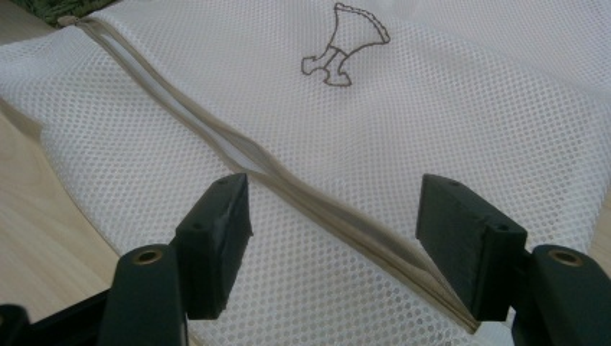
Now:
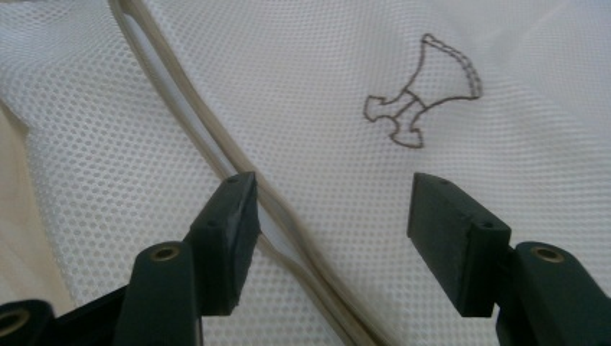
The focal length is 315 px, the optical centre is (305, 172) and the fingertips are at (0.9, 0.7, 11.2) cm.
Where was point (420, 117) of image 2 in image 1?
[344, 63]
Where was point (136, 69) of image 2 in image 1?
[116, 68]
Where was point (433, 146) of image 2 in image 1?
[359, 83]
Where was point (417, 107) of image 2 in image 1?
[340, 56]
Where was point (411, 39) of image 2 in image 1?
[326, 9]
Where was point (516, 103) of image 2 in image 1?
[417, 39]
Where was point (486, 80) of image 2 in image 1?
[390, 27]
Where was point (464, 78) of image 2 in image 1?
[373, 28]
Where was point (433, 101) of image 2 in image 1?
[351, 49]
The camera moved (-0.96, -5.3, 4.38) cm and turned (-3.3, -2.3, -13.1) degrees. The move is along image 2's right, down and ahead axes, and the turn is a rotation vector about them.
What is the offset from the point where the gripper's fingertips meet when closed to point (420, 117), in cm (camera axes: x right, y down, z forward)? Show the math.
In image 1: (344, 63)
Lens distortion: small
Corrected for the turn = (344, 63) rotated by (3.3, 2.3, 13.1) degrees = (384, 55)
Parallax in y = 55 - 117 = -62 px
Pixels from centre = 55 - 172 = -117 px
Depth = (focal length * move down - pixels from centre * move ahead) / parallax = (315 * (-5.3) - (-117) * 4.38) / (-62) = (-1669.5 - (-512.46)) / (-62) = -1157.04 / (-62) = 18.7 cm
Right of the camera = (x - centre x) * depth / focal length = (420 - 305) * 18.7 / 315 = 6.8 cm
Down from the camera = (y - centre y) * depth / focal length = (117 - 172) * 18.7 / 315 = -3.3 cm
From the fingertips = (right, down, depth) - fingertips = (6.8, -3.3, 18.7) - (0.9, 0.7, 11.2) = (5.9, -4.0, 7.5) cm
Between the fingers? no
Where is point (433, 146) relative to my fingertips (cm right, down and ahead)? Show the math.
In image 1: (359, 83)
Lens distortion: small
Corrected for the turn = (359, 83) rotated by (3.3, 2.3, 13.1) degrees = (394, 79)
Parallax in y = 79 - 146 = -67 px
Pixels from centre = 79 - 172 = -93 px
Depth = (focal length * move down - pixels from centre * move ahead) / parallax = (315 * (-5.3) - (-93) * 4.38) / (-67) = (-1669.5 - (-407.34)) / (-67) = -1262.16 / (-67) = 18.8 cm
Right of the camera = (x - centre x) * depth / focal length = (433 - 305) * 18.8 / 315 = 7.6 cm
Down from the camera = (y - centre y) * depth / focal length = (146 - 172) * 18.8 / 315 = -1.6 cm
From the fingertips = (right, down, depth) - fingertips = (7.6, -1.6, 18.8) - (0.9, 0.7, 11.2) = (6.7, -2.3, 7.6) cm
Between the fingers? no
